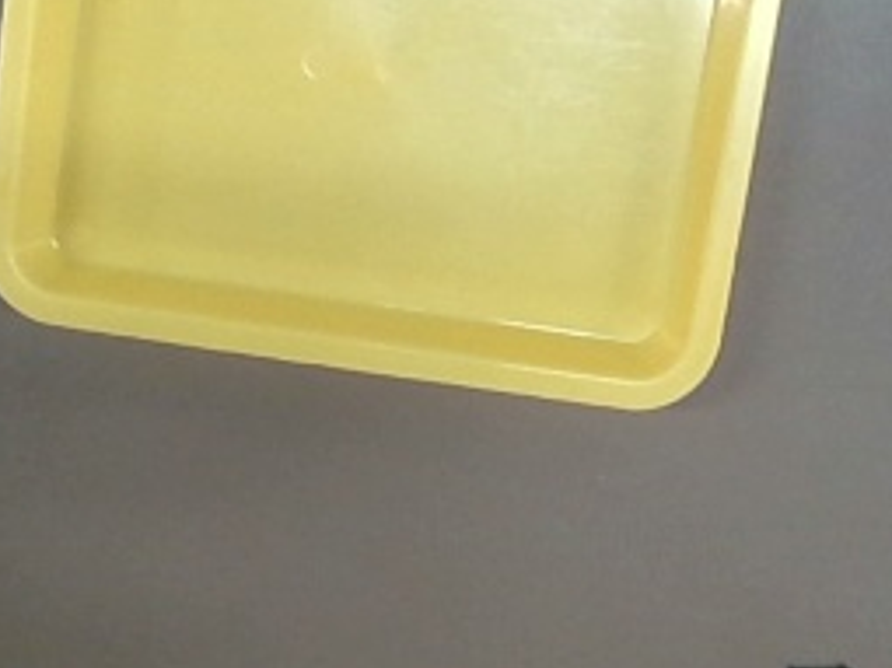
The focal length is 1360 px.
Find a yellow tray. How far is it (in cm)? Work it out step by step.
Location: (386, 54)
Endpoints: (3, 11), (758, 121)
Apparent size = √((758 − 3)² + (121 − 11)²) = 763 px
Actual size ≈ 33.1 cm
Distance from the camera = focal length × actual size / apparent size = 1360 × 33.1 / 763 = 59.0 cm
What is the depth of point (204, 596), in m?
0.65
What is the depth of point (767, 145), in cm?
61.5
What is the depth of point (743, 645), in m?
0.65
